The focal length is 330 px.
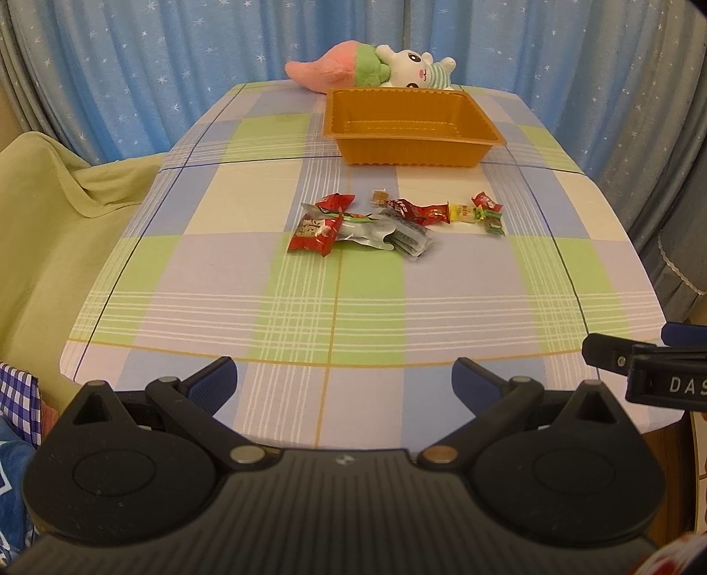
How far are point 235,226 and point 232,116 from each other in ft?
1.252

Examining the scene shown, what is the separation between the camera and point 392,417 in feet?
0.889

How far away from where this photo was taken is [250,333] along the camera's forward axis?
327 mm

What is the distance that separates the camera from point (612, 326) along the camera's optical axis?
30.3 cm

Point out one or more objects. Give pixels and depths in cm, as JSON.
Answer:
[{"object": "yellow candy", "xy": [462, 212], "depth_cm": 41.0}, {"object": "table", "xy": [345, 310], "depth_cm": 34.1}, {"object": "empty orange tray", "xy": [411, 153], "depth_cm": 46.2}, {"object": "plush toy", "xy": [376, 71], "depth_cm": 59.2}, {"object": "silver pouch", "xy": [367, 230], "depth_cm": 37.4}, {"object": "red packet", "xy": [315, 232], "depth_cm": 35.8}]

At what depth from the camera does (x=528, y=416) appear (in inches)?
3.01

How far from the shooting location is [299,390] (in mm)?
290

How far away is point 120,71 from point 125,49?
0.092 metres

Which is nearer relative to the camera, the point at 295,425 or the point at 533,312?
the point at 295,425

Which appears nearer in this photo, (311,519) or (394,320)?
(311,519)

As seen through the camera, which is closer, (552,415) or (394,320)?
(552,415)

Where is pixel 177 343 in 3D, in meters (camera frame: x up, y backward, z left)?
(-0.067, -0.320, 0.181)

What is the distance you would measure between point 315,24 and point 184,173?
59.5cm

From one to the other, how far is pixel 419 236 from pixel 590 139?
925 mm

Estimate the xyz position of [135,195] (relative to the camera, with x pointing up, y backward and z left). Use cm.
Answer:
(31.3, -100.4, 76.8)

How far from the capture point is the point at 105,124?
897 mm

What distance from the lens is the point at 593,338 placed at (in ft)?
0.491

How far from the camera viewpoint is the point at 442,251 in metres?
0.384
